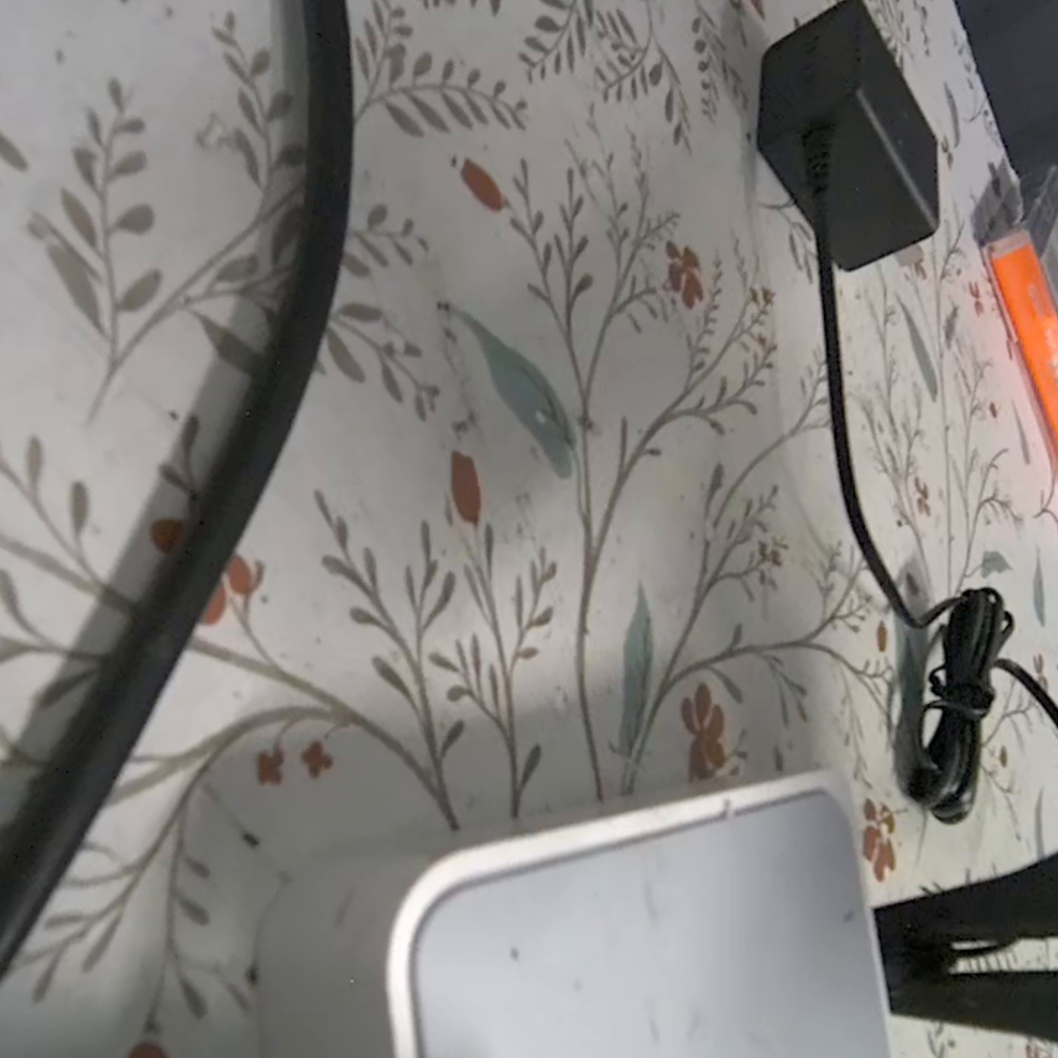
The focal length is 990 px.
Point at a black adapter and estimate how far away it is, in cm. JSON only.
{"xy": [836, 81], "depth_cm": 23.6}
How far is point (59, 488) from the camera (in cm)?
10.0
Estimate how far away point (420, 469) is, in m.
0.139
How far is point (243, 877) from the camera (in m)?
0.108
